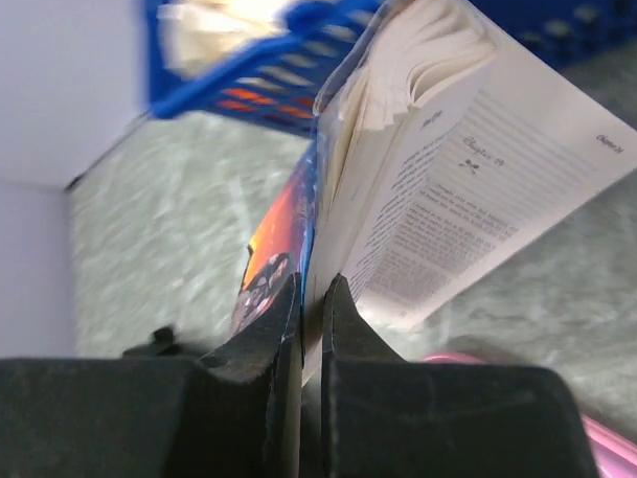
Along the camera's viewing axis, the spot at (51, 43) is 53 centimeters out.
The real-world distance between the spot at (618, 427) and the spot at (32, 138) is approximately 86 centimeters.
Of the spot at (621, 246) and the spot at (393, 66), nearest the camera position is the spot at (393, 66).
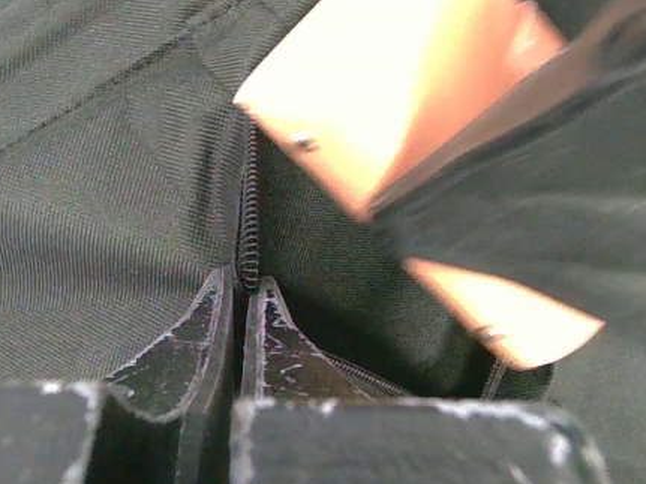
Along the camera's viewing axis, the spot at (68, 292) is 17 centimeters out.
The real-world distance between the spot at (276, 32) and the spot at (400, 65) is approximately 5 centimeters.
Of the spot at (573, 382) and the spot at (400, 65), nearest the camera position is the spot at (400, 65).
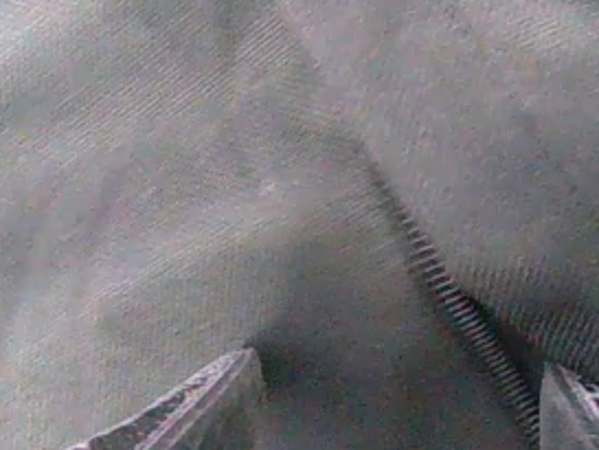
Along the camera's viewing axis, the spot at (130, 308) is 16 centimeters out.
The real-world distance between the spot at (172, 253) and the spot at (117, 9) is approximately 5 centimeters.
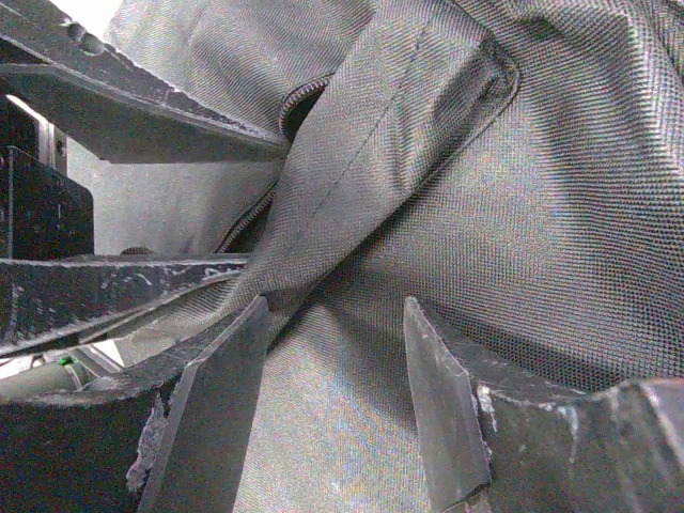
Along the camera's viewing axis, the spot at (525, 67) is 12 centimeters out.
The real-world distance between the spot at (35, 308) and the spot at (398, 433) is approximately 12 centimeters.
